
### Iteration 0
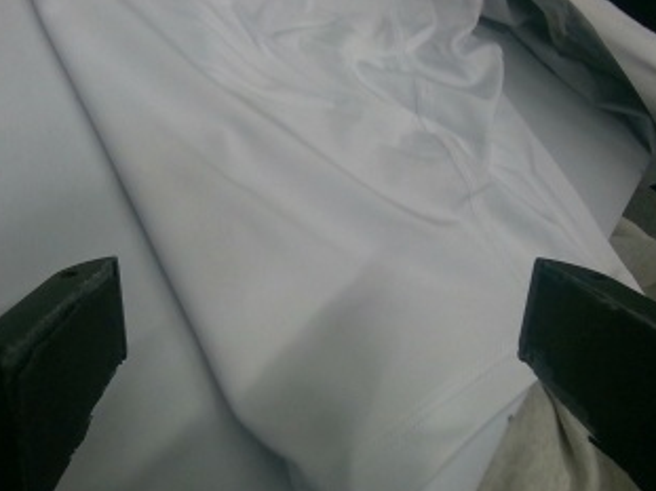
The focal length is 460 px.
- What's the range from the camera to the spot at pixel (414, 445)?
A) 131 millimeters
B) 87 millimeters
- A)

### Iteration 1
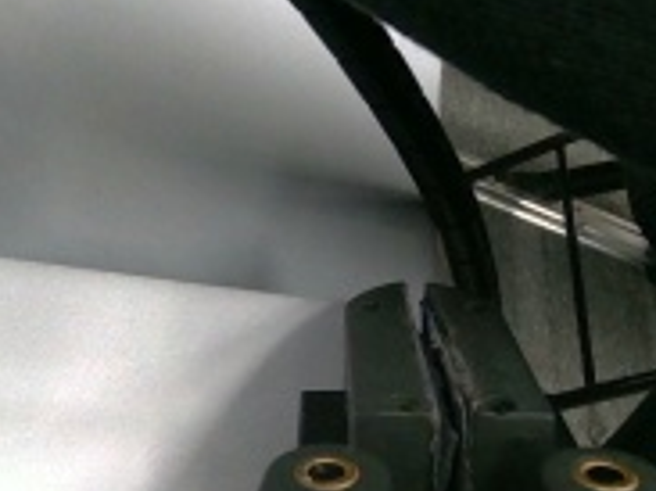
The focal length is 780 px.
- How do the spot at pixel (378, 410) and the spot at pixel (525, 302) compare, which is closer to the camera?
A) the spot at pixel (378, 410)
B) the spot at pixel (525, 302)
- A)
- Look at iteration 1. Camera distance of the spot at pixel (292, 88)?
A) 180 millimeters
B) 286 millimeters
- A)

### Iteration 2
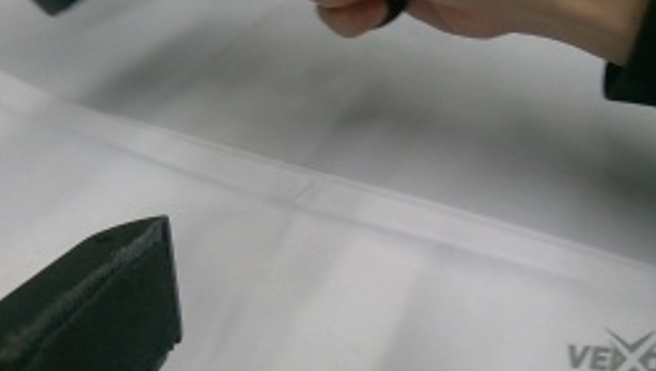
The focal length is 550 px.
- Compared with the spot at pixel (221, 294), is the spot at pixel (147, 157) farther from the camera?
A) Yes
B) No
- A)

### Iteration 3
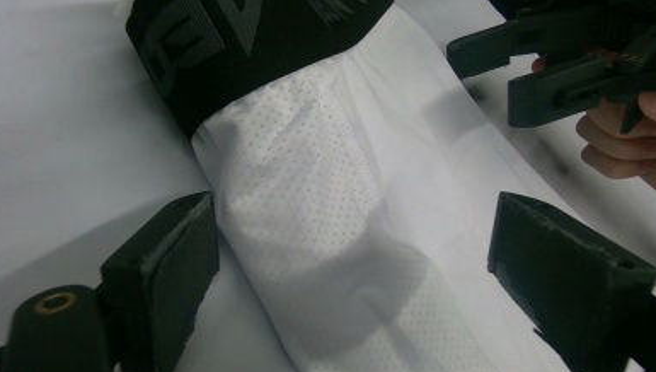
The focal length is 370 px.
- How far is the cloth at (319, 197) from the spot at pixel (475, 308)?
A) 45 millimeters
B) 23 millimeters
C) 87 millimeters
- C)
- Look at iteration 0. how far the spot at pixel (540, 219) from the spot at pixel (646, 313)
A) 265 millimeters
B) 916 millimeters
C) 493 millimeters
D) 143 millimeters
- D)
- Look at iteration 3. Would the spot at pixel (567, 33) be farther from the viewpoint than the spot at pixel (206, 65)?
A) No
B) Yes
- B)
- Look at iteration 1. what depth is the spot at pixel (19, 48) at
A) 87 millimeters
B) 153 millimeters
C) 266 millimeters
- B)
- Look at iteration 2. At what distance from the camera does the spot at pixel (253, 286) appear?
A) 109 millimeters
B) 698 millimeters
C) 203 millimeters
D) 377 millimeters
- C)
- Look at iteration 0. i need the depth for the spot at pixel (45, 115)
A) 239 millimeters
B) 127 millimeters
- B)
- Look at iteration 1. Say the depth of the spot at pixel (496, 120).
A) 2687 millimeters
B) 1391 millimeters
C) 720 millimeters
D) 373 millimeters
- B)
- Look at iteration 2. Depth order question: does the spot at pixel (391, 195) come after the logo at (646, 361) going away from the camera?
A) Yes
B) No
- A)
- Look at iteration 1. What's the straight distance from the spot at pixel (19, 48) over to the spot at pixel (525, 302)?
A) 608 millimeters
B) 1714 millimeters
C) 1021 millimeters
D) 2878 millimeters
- C)
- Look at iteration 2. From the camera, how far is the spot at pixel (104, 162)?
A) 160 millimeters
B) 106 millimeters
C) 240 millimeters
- C)
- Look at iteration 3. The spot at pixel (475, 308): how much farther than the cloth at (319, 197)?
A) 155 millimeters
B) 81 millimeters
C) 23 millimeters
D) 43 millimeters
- D)
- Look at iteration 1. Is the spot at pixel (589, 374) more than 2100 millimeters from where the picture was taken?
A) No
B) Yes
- A)
